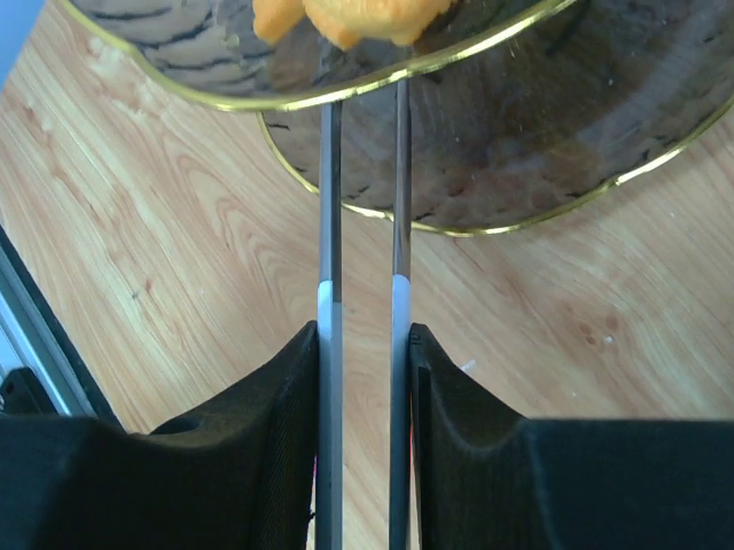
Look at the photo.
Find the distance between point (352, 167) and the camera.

Close to 22.4 cm.

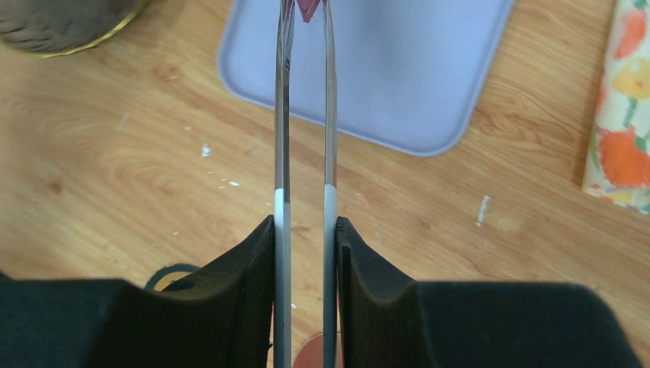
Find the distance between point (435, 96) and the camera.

Close to 27.3 cm.

